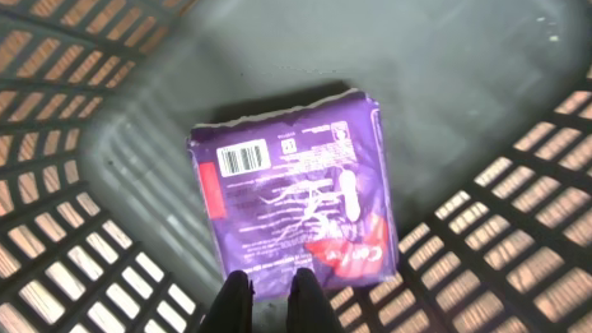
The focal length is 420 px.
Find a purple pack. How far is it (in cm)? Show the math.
Position in the image: (288, 163)
Edges: (210, 221), (386, 180)
Apparent span = sqrt((386 - 210)^2 + (221 - 180)^2) = 181 px
Actual span ≈ 11.6 cm
Depth = focal length * actual span / apparent span = 420 * 11.6 / 181 = 26.9 cm
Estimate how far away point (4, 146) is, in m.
0.242
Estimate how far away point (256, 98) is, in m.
0.321
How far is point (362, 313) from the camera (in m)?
0.276
